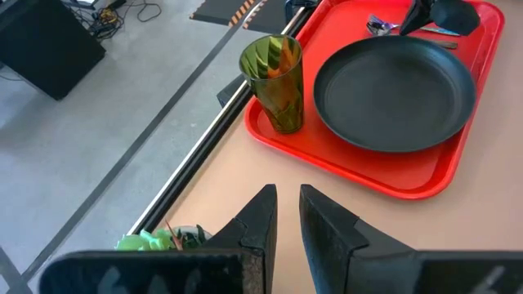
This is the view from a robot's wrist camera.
(1) Planning a pinch grasp on the cup: how wide is it, in centimeters? No need to be exact.
Solution: approx. 8 cm
(2) The tray — depth, in centimeters? No need to be exact.
Solution: approx. 40 cm
(3) What's the z-distance of the cup from the camera, in centimeters? No need to be exact.
Solution: approx. 44 cm
(4) Give an estimate of the overall length of the cup. Give it in centimeters. No need to be exact.
Solution: approx. 15 cm
